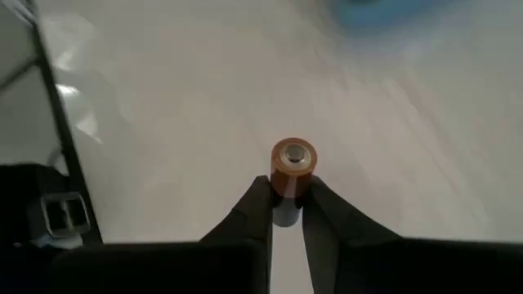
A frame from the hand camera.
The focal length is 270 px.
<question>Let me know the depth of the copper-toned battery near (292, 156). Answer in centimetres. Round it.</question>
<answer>About 10 centimetres</answer>
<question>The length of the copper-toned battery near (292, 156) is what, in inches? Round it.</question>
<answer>About 1 inch</answer>
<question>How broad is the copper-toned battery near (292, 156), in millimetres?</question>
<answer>About 15 millimetres</answer>
